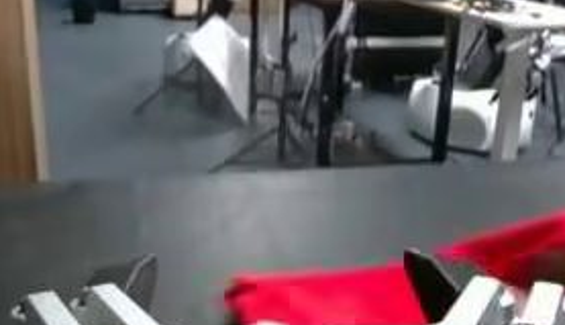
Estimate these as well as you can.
Q: Going by depth from the camera, is the point at 472,52 the nearer one relative to the point at 357,201?
A: nope
Q: Estimate how far from the lens the point at 237,219 is. Answer in centimeters.
A: approx. 58.2 cm
Q: Can you tell me whether the point at 364,99 or the point at 478,41 is closer to the camera?
A: the point at 478,41
Q: Distance of the point at 68,205 from the lens? Answer in centimeters.
A: approx. 59.0 cm
Q: How far does the camera sit from the point at 302,182? Answer in centimeters.
A: approx. 66.2 cm
